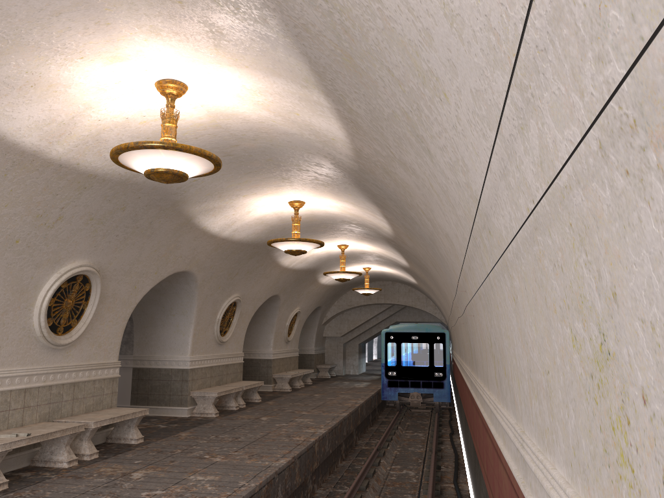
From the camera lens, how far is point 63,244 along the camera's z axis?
24.0 ft

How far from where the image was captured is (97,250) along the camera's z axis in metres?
8.02

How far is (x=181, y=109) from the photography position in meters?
6.05

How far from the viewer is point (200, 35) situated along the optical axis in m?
4.43

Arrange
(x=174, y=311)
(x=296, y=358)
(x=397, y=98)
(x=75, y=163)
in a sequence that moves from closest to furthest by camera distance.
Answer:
(x=397, y=98)
(x=75, y=163)
(x=174, y=311)
(x=296, y=358)

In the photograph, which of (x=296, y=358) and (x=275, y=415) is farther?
(x=296, y=358)

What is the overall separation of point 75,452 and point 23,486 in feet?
4.57

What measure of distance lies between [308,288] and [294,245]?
9.45 meters

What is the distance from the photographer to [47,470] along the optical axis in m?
7.05

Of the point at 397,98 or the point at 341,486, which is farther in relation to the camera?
the point at 341,486

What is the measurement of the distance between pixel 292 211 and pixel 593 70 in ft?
33.0

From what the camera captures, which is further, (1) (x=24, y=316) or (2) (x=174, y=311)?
(2) (x=174, y=311)

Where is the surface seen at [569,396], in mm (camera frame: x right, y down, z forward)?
(646, 402, 1567)

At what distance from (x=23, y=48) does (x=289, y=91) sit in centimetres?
214

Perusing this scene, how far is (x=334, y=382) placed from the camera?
69.6ft

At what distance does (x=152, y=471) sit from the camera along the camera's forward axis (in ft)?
23.1

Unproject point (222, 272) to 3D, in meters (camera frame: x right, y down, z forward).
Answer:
(-2.32, 0.49, 12.22)

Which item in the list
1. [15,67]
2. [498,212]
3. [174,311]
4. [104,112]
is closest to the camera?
[498,212]

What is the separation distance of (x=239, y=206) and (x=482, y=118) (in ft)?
27.4

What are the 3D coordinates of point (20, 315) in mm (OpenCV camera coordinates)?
(-3858, 823, 7121)

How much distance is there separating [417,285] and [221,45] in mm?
17052

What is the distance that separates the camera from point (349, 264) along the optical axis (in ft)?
60.6

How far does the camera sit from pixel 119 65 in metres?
5.05
